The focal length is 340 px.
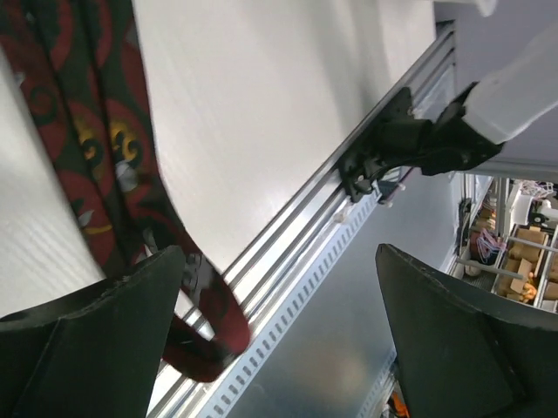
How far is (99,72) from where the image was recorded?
205 mm

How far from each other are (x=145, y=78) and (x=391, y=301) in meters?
0.203

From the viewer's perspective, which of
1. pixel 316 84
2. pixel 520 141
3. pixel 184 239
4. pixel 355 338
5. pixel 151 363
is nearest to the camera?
pixel 151 363

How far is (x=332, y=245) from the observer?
0.435 metres

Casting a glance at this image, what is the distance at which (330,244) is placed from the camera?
1.414 feet

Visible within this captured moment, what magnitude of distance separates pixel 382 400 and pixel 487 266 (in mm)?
3742

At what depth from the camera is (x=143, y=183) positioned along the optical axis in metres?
0.233

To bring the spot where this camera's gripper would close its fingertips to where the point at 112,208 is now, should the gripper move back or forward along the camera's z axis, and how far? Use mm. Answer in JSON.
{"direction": "forward", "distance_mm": 73}

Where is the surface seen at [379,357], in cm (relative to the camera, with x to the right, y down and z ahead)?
(18.4, 27.7, 63.0)

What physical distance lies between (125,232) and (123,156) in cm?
5.2

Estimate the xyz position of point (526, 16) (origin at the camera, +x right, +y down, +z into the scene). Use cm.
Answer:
(38.9, -30.6, 53.9)

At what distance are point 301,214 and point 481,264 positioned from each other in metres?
4.136

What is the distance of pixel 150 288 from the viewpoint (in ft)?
0.368

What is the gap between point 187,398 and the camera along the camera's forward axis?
304 mm

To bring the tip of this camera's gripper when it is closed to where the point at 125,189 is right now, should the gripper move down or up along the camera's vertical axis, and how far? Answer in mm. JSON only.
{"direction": "up", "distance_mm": 31}

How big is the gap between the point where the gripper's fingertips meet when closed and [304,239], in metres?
0.245

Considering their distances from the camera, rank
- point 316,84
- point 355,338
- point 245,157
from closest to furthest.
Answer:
point 245,157, point 316,84, point 355,338

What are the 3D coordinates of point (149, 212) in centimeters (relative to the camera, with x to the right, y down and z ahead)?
(-9.2, 0.2, 23.8)

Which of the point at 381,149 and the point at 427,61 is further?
the point at 427,61

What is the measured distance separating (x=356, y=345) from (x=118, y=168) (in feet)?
1.527

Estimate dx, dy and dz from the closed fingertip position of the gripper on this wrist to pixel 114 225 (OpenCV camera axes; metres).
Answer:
(-0.109, -0.007, 0.076)

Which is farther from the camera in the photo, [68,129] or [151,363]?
[68,129]

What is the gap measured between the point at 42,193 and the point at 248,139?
0.539ft

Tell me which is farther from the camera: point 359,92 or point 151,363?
point 359,92

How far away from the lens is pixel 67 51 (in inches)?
7.57

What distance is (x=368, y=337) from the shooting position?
575 millimetres

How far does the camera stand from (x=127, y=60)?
0.214m
